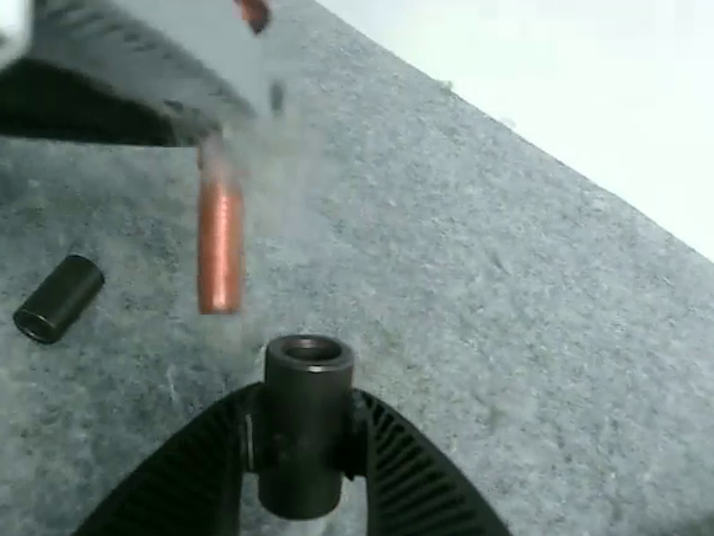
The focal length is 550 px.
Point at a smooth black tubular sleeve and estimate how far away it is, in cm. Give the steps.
Position in the image: (65, 294)
Opposite edges: (27, 336), (94, 263)
Apparent size = sqrt((94 - 27)^2 + (336 - 263)^2) = 99 px
Actual size: about 3.8 cm
Depth = focal length * actual size / apparent size = 550 * 3.8 / 99 = 21.1 cm
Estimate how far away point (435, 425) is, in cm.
23.8
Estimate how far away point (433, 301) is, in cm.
28.9
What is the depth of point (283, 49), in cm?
42.9
